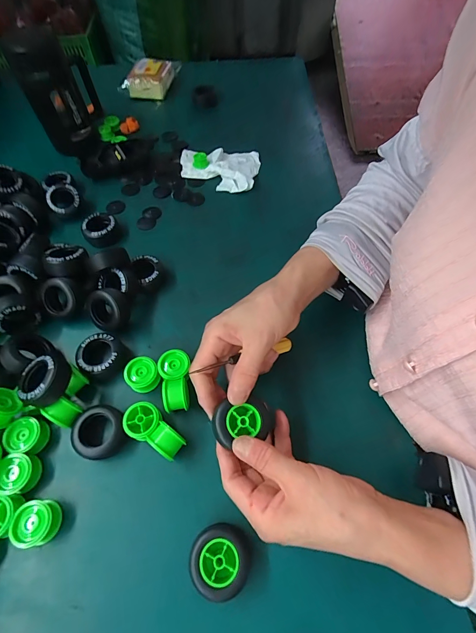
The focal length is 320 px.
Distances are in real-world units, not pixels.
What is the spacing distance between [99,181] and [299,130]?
37.6 centimetres

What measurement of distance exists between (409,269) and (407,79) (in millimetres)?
1932

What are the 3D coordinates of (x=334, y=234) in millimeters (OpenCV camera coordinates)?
(100, -85, 328)

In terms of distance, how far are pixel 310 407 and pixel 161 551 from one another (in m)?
0.196

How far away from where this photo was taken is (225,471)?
0.270m

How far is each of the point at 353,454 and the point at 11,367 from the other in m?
0.355

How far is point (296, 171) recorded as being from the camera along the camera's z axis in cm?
52.5

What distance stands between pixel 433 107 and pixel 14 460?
473 millimetres

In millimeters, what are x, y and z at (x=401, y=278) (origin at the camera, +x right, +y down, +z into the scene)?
(128, -30, 247)

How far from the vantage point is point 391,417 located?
33.1 cm

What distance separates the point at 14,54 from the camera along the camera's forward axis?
0.401m

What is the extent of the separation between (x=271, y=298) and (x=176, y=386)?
0.433ft

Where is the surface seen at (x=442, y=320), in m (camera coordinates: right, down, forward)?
(0.140, 0.003, 0.217)

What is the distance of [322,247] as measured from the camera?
1.063 ft

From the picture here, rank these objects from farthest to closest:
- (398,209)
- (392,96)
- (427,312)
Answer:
(392,96) > (398,209) > (427,312)

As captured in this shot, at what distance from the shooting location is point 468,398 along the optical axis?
21.3cm

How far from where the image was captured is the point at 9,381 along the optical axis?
0.320m

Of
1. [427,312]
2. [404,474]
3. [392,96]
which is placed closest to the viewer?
[427,312]

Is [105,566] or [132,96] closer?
[105,566]

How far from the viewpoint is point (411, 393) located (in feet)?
0.898

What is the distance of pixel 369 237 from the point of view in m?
0.336

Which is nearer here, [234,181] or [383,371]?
[383,371]
